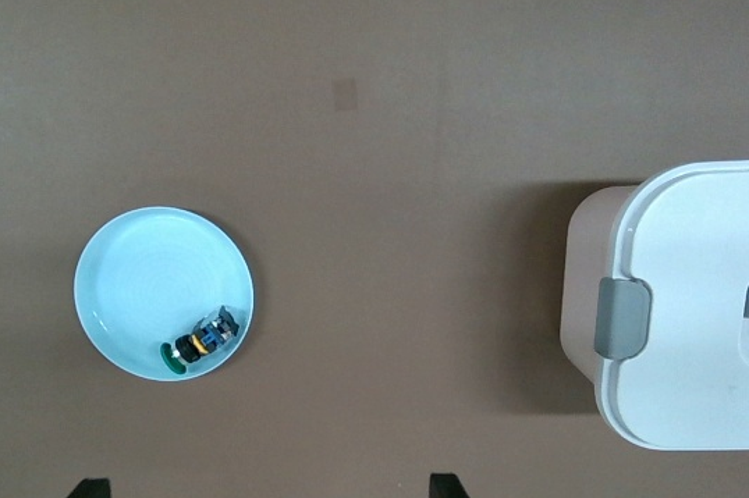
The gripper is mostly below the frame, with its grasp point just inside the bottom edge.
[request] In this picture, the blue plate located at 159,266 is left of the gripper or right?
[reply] left
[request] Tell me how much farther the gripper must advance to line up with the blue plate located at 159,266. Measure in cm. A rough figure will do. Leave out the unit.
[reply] 40
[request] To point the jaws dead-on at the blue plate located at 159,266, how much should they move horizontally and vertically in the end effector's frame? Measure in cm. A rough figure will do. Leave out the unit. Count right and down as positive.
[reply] [-14, -4]
